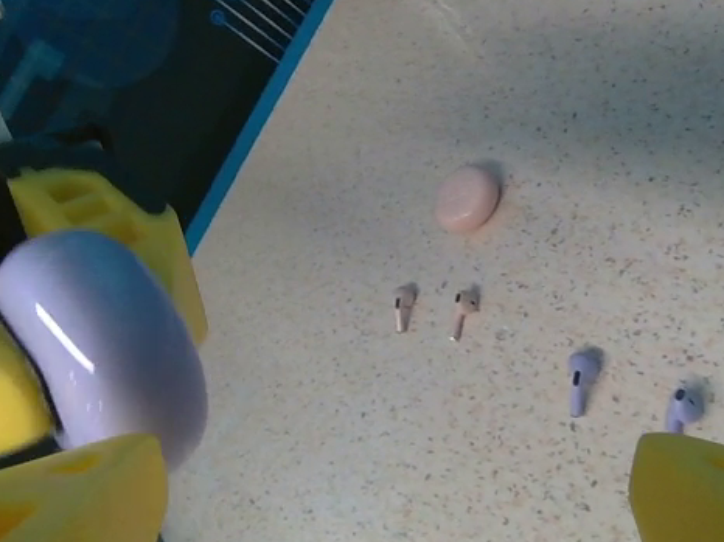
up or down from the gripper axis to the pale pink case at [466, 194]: down
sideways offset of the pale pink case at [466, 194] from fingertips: right: 51 mm
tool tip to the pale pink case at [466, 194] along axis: 315 mm
